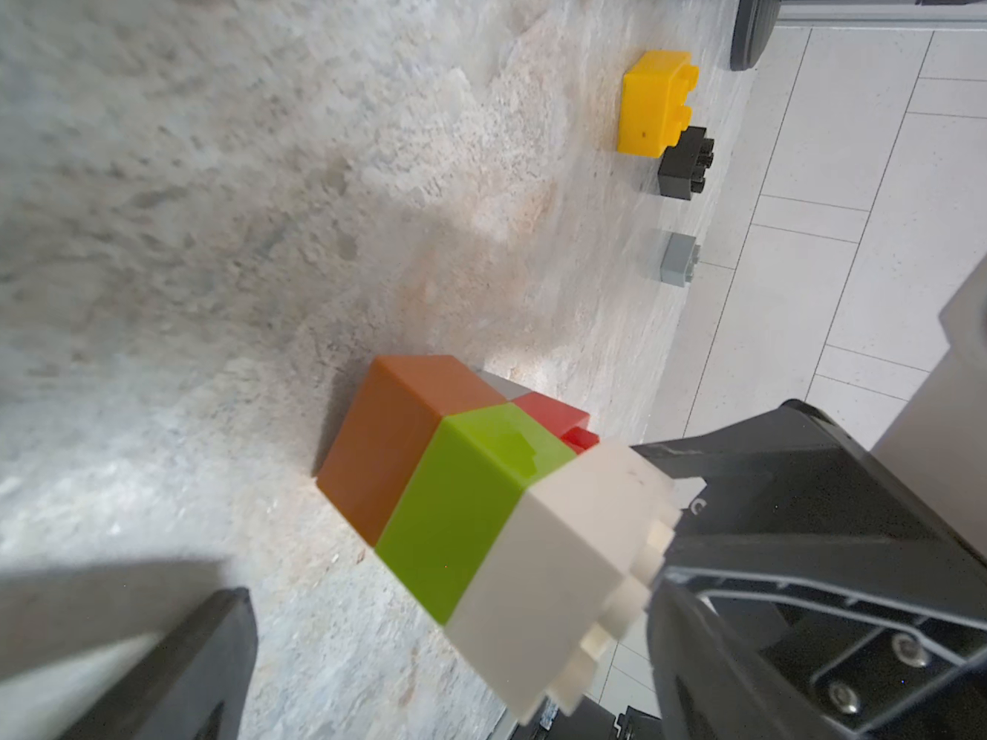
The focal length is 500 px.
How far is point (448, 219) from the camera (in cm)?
12.2
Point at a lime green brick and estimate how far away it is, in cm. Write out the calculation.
Pixel: (492, 453)
Edges: (416, 466), (499, 530)
Apparent size = sqrt((499 - 416)^2 + (530 - 466)^2) = 105 px
Real size: about 1.8 cm
Depth = focal length * real size / apparent size = 500 * 1.8 / 105 = 8.6 cm
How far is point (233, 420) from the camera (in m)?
0.082
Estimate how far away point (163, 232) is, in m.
0.065
